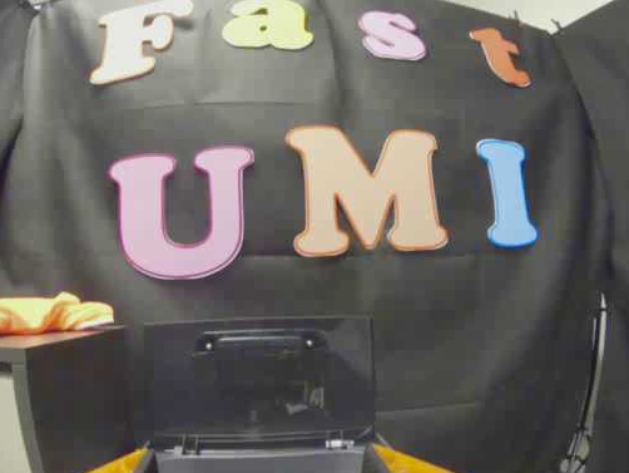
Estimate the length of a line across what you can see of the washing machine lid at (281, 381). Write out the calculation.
Physical size: about 33.4 cm
Endpoints: (149, 384), (374, 380)
Size in the image = sqrt((374 - 149)^2 + (384 - 380)^2) = 225 px
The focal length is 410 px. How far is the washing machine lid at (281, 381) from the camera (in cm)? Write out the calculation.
Depth = focal length * physical size / size in the image = 410 * 33.4 / 225 = 60.9 cm
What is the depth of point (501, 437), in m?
0.82
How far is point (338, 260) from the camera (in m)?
0.82
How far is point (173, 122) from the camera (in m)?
0.82
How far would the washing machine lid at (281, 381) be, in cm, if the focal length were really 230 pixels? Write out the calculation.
Depth = focal length * physical size / size in the image = 230 * 33.4 / 225 = 34.1 cm
